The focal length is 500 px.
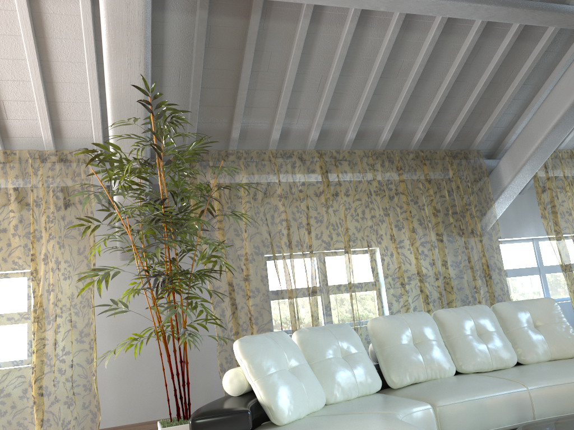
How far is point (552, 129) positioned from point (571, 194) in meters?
7.50

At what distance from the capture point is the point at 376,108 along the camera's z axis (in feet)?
17.1

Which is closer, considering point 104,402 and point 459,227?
point 104,402

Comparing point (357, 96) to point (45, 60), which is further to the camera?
point (357, 96)

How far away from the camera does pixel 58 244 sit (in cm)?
1101

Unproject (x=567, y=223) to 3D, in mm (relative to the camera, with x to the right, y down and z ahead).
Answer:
(6389, 185, 11320)

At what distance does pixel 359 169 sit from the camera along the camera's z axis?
10750mm

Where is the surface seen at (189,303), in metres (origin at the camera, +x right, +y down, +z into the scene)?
(-0.70, 0.63, 3.56)

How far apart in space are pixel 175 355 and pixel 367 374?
4.35ft

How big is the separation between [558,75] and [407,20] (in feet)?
6.75

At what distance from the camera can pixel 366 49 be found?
459cm

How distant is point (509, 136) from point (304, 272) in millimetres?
5529

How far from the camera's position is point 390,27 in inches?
174

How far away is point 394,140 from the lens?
5648 millimetres

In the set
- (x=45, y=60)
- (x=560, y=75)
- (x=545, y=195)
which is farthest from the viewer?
(x=545, y=195)

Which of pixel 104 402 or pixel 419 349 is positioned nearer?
pixel 419 349

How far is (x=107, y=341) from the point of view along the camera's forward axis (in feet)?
16.6

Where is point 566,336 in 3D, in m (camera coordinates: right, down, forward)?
(1.84, 0.80, 3.27)

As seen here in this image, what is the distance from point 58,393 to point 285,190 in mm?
6290

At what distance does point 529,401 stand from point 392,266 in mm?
7798

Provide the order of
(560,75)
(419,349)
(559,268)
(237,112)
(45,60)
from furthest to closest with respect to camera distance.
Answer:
(559,268) → (560,75) → (237,112) → (45,60) → (419,349)

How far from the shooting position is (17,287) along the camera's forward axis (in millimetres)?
11005

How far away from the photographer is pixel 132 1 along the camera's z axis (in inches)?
126
